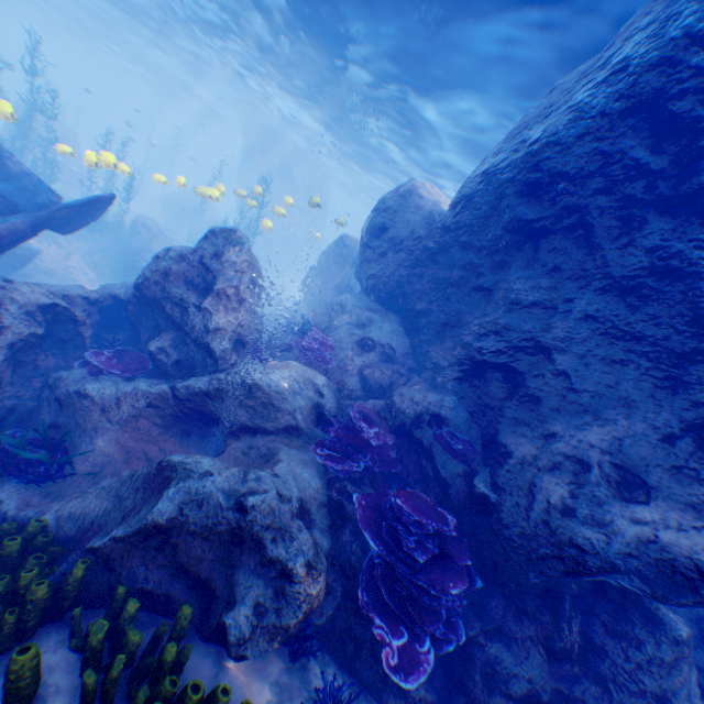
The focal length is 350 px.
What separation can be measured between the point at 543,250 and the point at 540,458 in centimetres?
382

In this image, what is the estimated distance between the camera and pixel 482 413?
6660 millimetres

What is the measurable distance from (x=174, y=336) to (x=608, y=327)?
8.07m

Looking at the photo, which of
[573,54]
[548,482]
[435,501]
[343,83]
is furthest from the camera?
[343,83]

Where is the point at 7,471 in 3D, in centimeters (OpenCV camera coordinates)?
(-531, 184, 542)

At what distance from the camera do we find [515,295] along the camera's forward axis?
6.74m

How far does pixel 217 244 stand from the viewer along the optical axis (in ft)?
25.1

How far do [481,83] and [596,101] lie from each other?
8228mm

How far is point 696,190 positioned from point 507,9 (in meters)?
7.26

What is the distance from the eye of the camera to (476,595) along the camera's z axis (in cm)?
532

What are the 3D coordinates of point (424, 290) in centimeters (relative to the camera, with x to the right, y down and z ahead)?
(182, -155, 891)

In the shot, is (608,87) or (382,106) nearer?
(608,87)

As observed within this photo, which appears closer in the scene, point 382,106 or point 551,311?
point 551,311

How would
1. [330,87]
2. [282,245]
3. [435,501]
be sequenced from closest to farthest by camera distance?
1. [435,501]
2. [330,87]
3. [282,245]

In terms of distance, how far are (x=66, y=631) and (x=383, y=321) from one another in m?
8.23

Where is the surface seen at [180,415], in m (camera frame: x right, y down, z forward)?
(-3.42, 1.26, 7.04)

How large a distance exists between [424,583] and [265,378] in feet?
13.4

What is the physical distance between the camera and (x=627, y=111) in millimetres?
5418

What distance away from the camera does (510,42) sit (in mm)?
9664

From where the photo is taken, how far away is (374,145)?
80.2 ft

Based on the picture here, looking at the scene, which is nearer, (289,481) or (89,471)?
(289,481)

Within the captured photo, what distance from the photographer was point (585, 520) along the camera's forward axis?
4.30 meters

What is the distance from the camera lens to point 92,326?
325 inches
